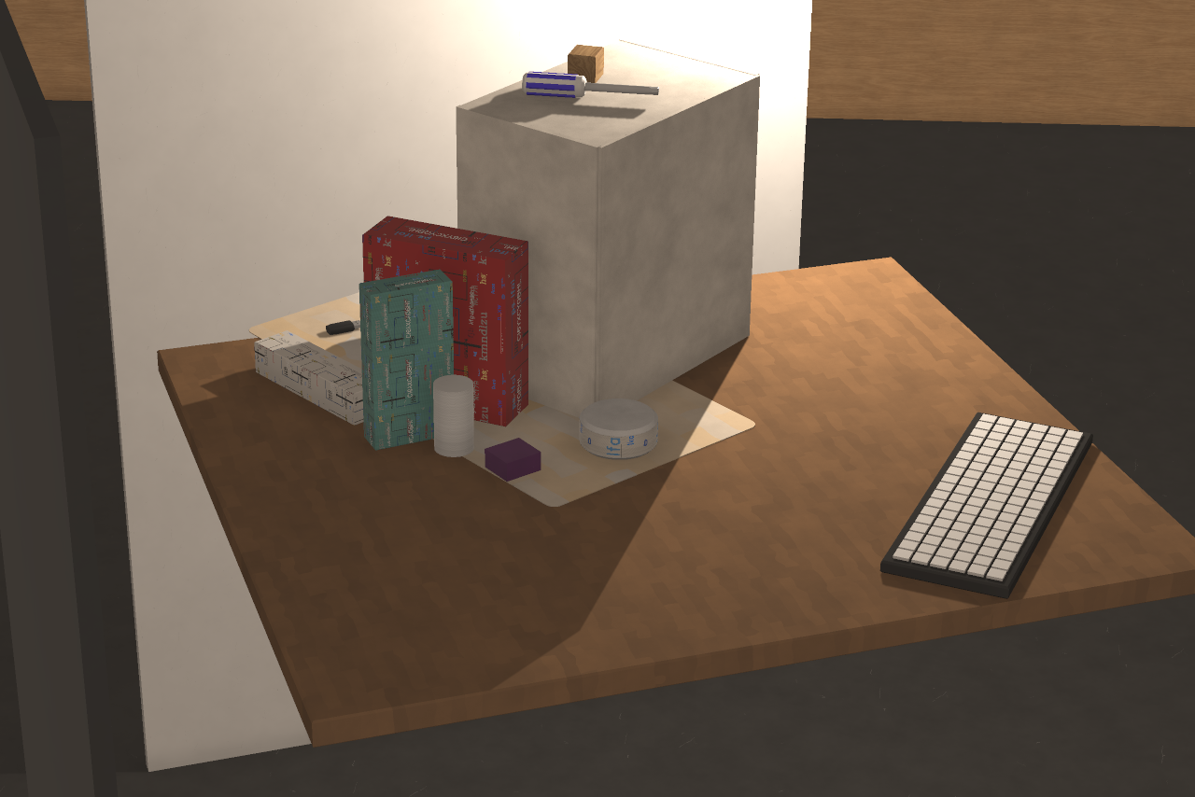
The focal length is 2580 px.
Which is closer: the block at (513, 459), the point at (735, 766)?
block at (513, 459)
Please report the distance between the lens and the box at (312, 374). In m, please. A rough figure will do. Digits only.
2.9
Looking at this photo, what's the depth of the point at (1020, 447), in m? A rough figure will do. Digits only.
2.8
